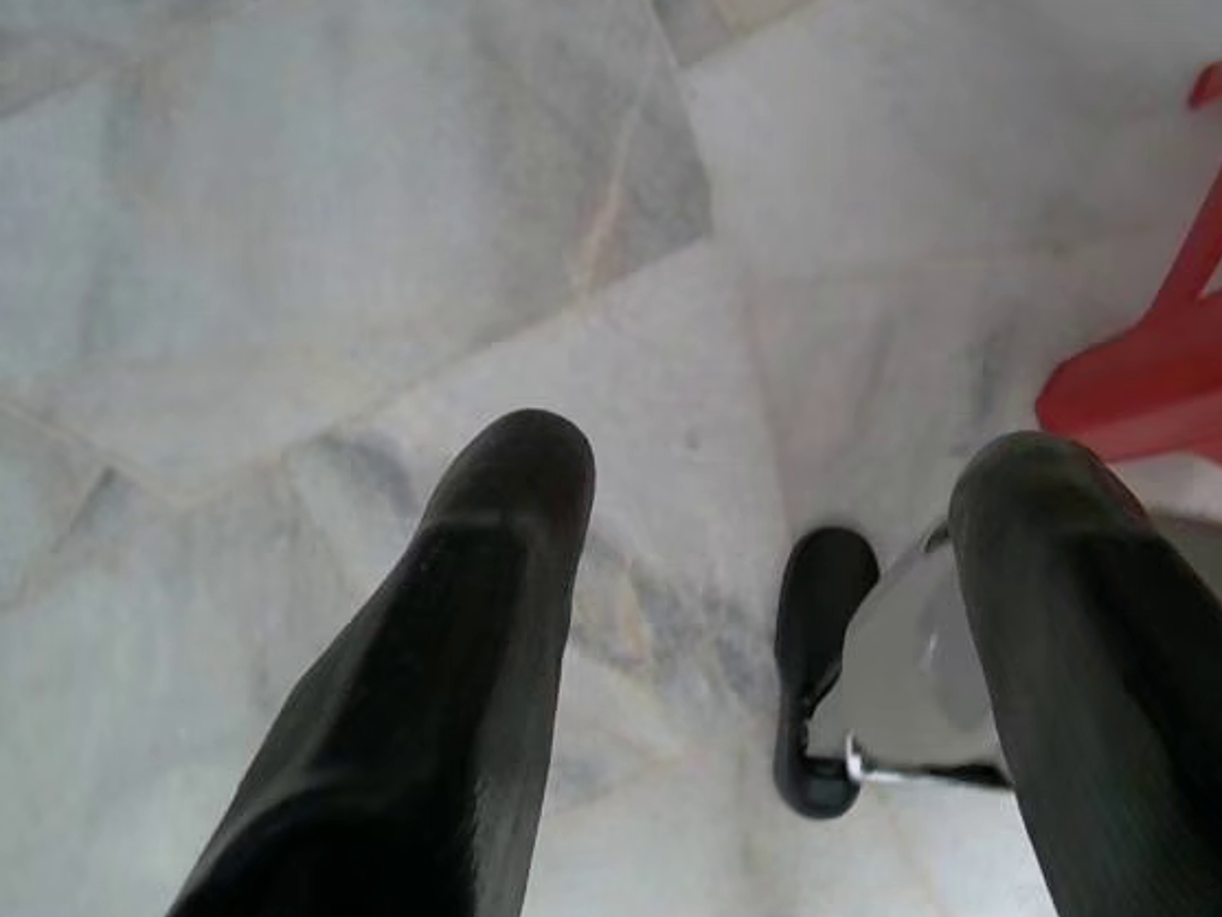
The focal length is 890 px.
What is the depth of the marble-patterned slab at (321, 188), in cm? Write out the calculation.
Physical span ≈ 32.3 cm
Edge pixels: (242, 14), (409, 379)
Span in pixels = √((409 − 242)² + (379 − 14)²) = 401 px
Distance = focal length × physical span ÷ span in pixels = 890 × 32.3 ÷ 401 = 71.7 cm
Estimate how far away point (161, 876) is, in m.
0.63
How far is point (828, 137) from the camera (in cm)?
68.2
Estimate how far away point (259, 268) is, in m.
0.67
